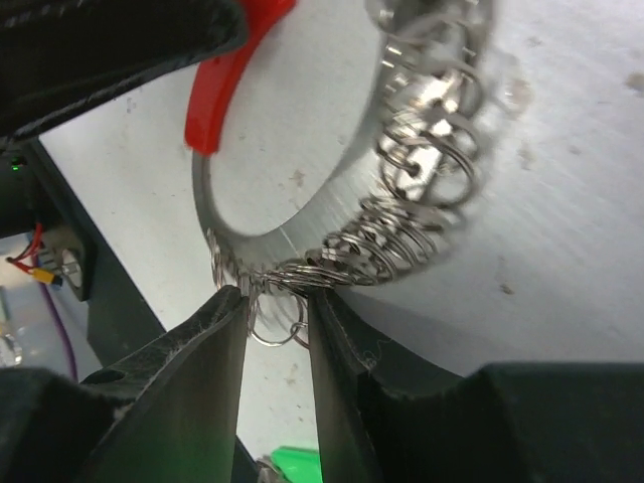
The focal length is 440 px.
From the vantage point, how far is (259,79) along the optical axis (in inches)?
5.72

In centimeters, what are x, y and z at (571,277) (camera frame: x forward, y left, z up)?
(10.0, -5.4, -0.8)

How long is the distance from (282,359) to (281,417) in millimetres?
33

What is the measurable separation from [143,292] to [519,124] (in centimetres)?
23.0

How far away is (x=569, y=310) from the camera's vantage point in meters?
0.103

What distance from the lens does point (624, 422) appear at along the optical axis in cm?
3.3

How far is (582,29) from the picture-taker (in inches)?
3.39

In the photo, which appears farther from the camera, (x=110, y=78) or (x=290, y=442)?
(x=290, y=442)

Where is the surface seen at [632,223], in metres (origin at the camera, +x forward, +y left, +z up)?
(0.090, -0.060, 0.003)

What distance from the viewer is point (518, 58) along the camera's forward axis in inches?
3.71

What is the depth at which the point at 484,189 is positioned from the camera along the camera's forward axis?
0.107 meters

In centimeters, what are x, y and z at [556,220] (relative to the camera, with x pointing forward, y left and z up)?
(9.9, -5.1, 0.4)

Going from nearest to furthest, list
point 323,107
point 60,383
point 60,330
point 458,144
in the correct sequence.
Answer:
point 60,383
point 458,144
point 323,107
point 60,330

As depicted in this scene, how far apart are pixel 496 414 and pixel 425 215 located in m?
0.089

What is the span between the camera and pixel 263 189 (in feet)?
0.523

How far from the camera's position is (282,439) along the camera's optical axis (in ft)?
0.657

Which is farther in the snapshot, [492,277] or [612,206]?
[492,277]

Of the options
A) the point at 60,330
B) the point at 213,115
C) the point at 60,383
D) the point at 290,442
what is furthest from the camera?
the point at 60,330

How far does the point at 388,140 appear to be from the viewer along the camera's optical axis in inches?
4.71

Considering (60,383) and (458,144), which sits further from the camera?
(458,144)

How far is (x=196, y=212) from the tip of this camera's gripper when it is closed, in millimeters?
69

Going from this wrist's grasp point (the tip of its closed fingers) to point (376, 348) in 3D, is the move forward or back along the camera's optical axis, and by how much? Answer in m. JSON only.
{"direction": "back", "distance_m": 0.059}

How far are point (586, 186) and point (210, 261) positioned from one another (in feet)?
0.491

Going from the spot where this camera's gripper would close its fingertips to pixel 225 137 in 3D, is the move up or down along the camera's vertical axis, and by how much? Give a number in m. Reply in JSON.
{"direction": "up", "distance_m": 0.058}

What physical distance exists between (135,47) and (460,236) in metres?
0.097

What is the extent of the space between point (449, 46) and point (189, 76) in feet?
0.355

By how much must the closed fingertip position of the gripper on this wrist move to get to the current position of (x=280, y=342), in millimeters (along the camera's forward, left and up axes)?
(30, 1, -23)
